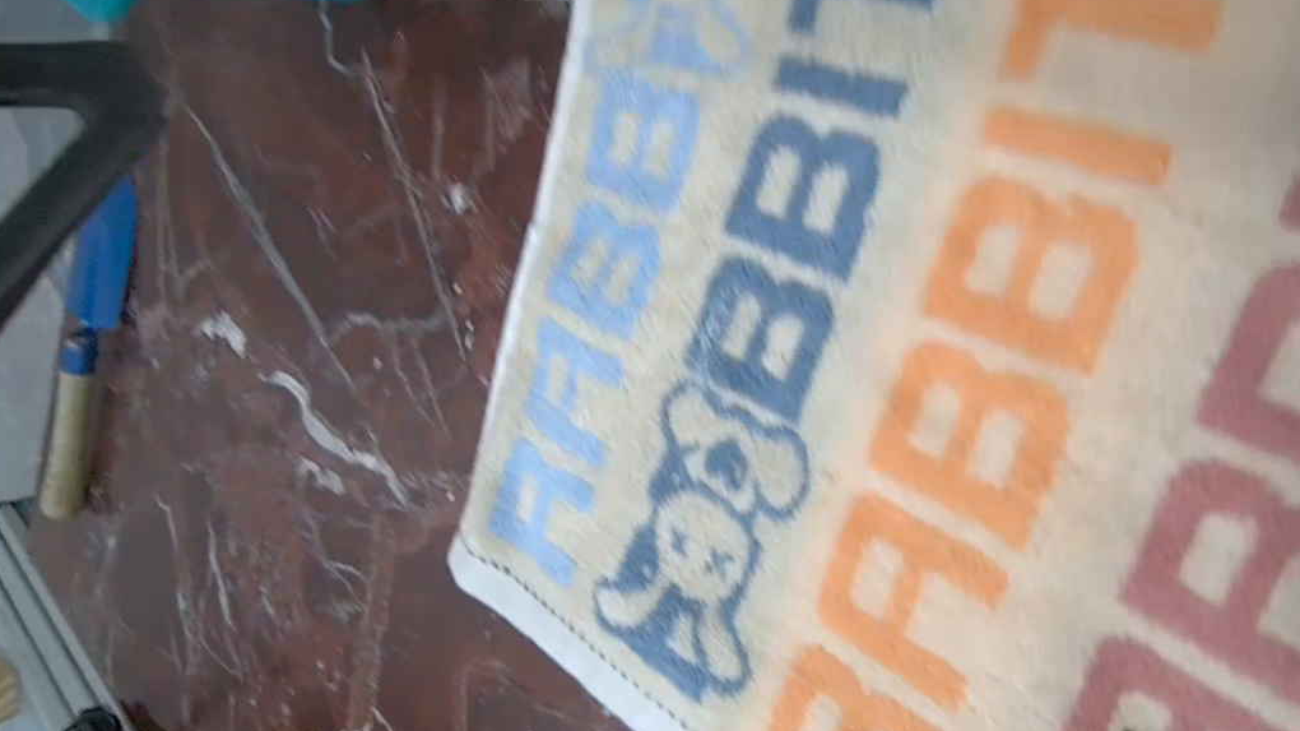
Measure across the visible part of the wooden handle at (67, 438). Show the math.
Physical size ≈ 8.7 cm
Opposite edges: (59, 520), (75, 374)
Size in pixels = √((75 − 59)² + (520 − 374)²) = 147 px
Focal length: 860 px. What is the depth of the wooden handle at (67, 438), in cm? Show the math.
Distance = focal length × physical size / size in pixels = 860 × 8.7 / 147 = 50.9 cm
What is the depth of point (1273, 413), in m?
0.169
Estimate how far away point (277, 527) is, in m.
0.409
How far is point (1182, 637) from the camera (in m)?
0.178
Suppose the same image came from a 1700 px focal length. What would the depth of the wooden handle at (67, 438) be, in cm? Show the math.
Distance = focal length × physical size / size in pixels = 1700 × 8.7 / 147 = 100.6 cm
